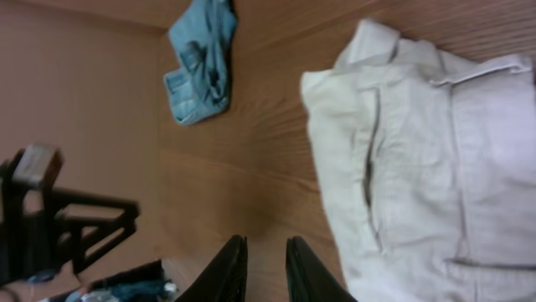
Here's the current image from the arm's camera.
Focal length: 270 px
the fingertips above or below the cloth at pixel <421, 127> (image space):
below
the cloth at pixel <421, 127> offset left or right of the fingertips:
13 centimeters right
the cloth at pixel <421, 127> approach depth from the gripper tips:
14 centimeters
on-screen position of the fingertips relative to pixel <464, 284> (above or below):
above
